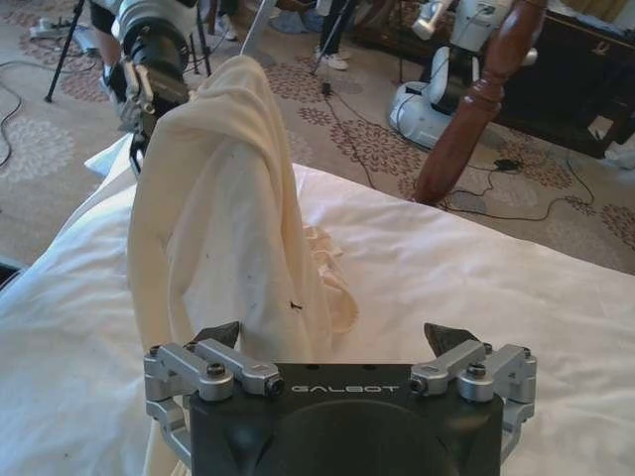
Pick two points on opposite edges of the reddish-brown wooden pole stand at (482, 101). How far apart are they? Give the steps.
True span ≈ 8.0 cm
Edge pixels: (467, 93), (498, 110)
Apparent span = √((498 − 467)² + (110 − 93)²) = 35 px
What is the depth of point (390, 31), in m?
3.350
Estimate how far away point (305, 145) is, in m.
2.177
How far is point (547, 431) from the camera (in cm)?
55.9
